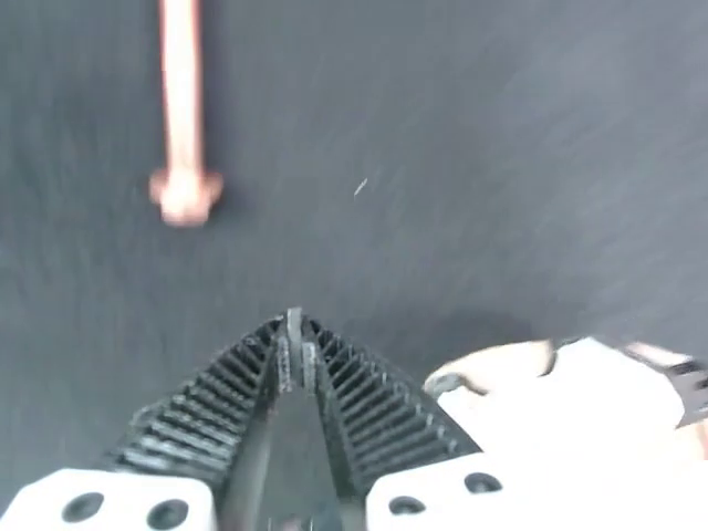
* **depth of the bolt at pixel (180, 110):** 135 mm
* **depth of pixel (228, 389):** 98 mm
* **depth of pixel (144, 387):** 202 mm
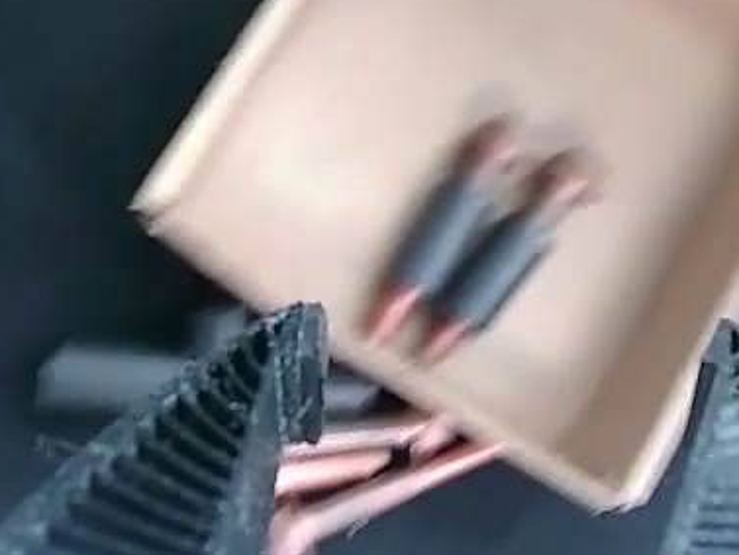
* **depth of pixel (102, 128):** 257 mm
* **depth of the box at pixel (310, 71):** 259 mm
* **depth of the sleeve at pixel (112, 373):** 244 mm
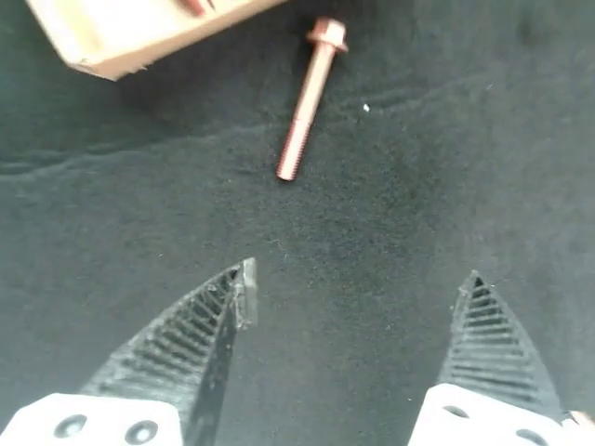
* **depth of the black cloth at pixel (419, 167):** 206 mm
* **depth of pixel (496, 61):** 199 mm
* **depth of pixel (253, 393):** 222 mm
